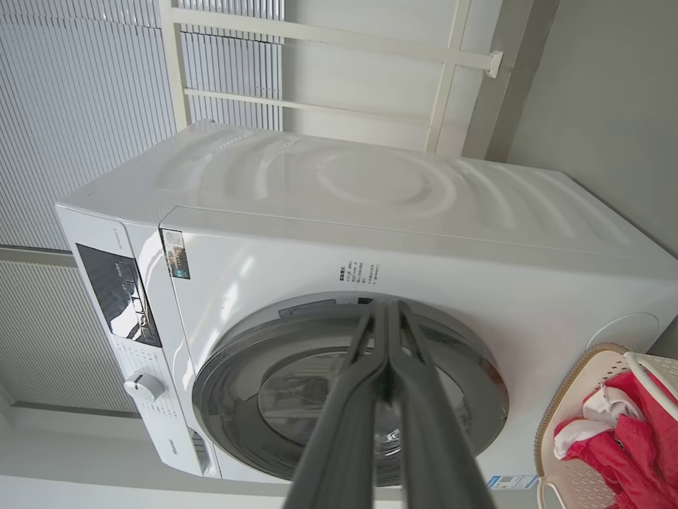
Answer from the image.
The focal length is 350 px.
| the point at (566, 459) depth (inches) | 20.3 |
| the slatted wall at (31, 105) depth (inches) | 50.6 |
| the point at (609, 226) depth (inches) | 20.3 |
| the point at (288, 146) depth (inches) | 27.9 |
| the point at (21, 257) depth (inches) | 63.5 |
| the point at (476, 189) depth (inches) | 23.7 |
